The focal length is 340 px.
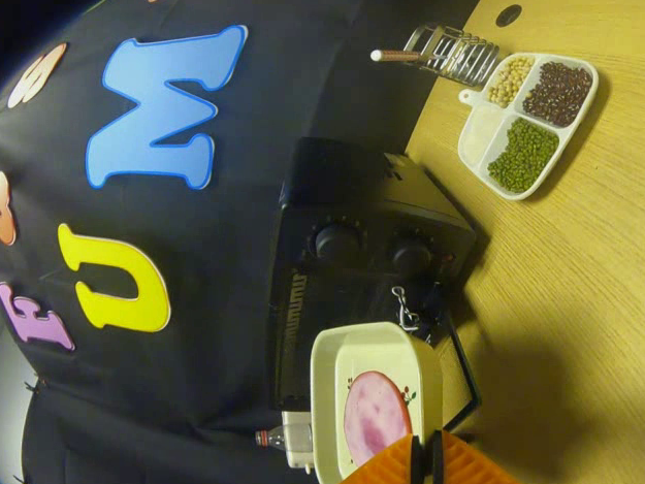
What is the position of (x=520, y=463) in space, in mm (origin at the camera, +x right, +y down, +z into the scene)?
(147, 199, 169)

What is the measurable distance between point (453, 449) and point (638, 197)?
189 mm

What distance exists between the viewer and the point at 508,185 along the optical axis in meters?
0.246

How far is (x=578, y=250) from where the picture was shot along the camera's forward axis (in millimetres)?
172

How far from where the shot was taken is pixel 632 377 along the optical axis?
106 mm

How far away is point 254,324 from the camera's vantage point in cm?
72.4

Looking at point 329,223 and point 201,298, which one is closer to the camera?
point 329,223

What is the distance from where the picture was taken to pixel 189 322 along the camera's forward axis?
0.719 m

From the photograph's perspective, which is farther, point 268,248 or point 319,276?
point 268,248

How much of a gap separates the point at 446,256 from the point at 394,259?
0.054 meters

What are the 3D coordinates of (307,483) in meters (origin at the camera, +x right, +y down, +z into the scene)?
(-0.112, 0.810, 0.762)

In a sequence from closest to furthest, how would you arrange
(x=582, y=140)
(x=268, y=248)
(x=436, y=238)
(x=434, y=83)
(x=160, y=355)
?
(x=582, y=140) → (x=436, y=238) → (x=434, y=83) → (x=268, y=248) → (x=160, y=355)

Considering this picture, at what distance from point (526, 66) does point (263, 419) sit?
106.5cm

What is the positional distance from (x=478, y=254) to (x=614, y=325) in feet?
0.562

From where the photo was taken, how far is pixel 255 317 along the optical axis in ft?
2.346

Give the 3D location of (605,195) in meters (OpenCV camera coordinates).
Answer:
(0.175, -0.045, 0.154)

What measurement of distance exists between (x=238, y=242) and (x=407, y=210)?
0.437 m

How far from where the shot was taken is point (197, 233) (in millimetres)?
619

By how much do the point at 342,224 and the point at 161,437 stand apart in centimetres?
98.7

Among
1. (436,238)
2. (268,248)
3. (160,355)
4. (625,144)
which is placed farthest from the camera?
(160,355)

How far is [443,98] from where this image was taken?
0.430 metres

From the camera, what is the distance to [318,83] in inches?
19.00

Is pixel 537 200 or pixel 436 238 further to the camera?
pixel 436 238
